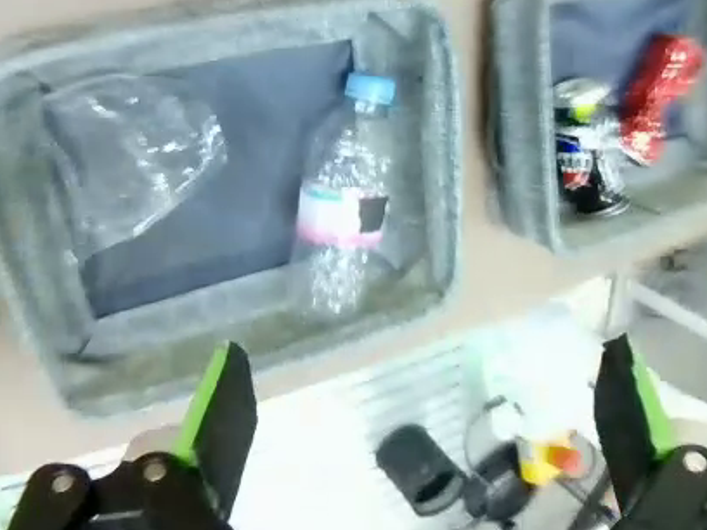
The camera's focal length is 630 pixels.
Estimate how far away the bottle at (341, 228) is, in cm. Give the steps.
Actual size: about 17.5 cm
Opposite edges: (337, 318), (349, 74)
Apparent size = sqrt((349 - 337)^2 + (318 - 74)^2) = 244 px
Depth = focal length * actual size / apparent size = 630 * 17.5 / 244 = 45.2 cm
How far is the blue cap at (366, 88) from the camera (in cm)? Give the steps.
Actual size: about 3.3 cm
Opposite edges: (345, 85), (393, 92)
Apparent size = sqrt((393 - 345)^2 + (92 - 85)^2) = 49 px
Depth = focal length * actual size / apparent size = 630 * 3.3 / 49 = 42.4 cm
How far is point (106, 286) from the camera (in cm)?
39.0
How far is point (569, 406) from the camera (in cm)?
71.8
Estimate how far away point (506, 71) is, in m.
0.454
